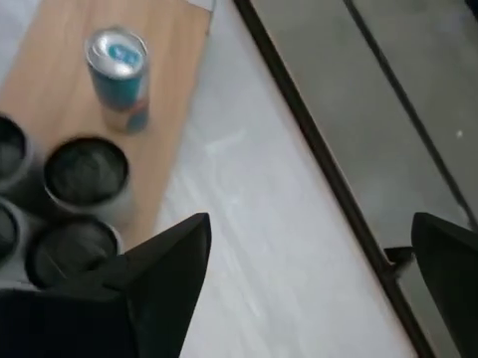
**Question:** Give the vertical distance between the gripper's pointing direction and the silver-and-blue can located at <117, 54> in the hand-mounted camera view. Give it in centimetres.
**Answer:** Move 5.8cm up.

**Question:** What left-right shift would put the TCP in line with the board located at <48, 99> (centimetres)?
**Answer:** Something like 28.5cm left.

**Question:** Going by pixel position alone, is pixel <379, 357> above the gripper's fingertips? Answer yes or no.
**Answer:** No.

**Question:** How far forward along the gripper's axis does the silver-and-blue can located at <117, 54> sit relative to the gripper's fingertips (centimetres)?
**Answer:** Around 20.6cm forward.

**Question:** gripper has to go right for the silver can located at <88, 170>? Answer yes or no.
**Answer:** no

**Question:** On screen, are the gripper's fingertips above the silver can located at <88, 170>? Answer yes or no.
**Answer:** No.

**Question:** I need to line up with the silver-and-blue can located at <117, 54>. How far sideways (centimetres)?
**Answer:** Should be 15.7cm left.

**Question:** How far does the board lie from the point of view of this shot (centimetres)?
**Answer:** Close to 37.2cm.

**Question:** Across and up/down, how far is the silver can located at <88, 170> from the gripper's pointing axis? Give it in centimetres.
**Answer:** It's 15.4cm left and 2.2cm down.

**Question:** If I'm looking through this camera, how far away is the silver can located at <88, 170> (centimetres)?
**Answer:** Estimated at 23.5cm.

